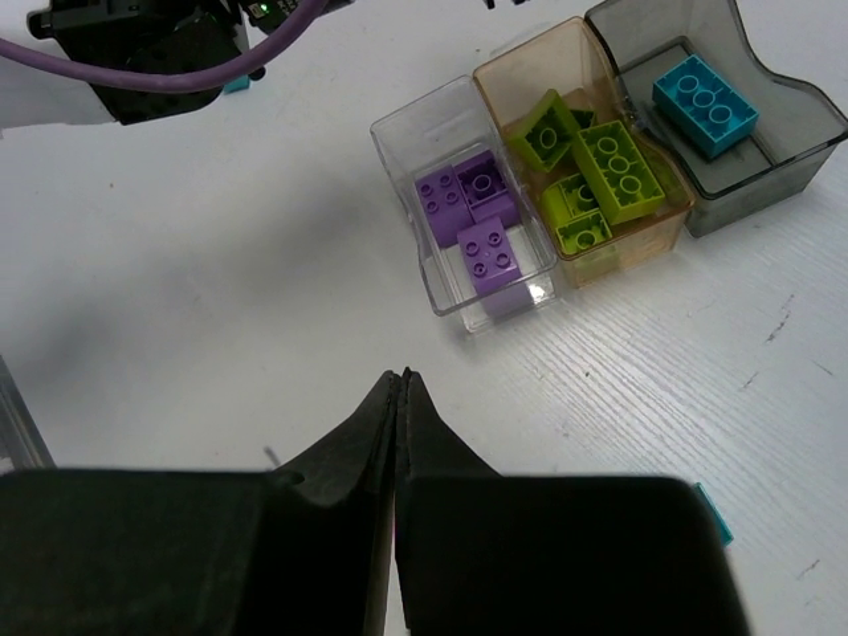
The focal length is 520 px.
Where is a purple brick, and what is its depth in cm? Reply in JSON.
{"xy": [440, 192], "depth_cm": 39.0}
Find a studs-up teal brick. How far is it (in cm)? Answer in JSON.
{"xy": [713, 115], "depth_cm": 34.1}
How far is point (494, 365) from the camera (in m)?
0.365
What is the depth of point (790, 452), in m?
0.294
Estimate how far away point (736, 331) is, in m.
0.320
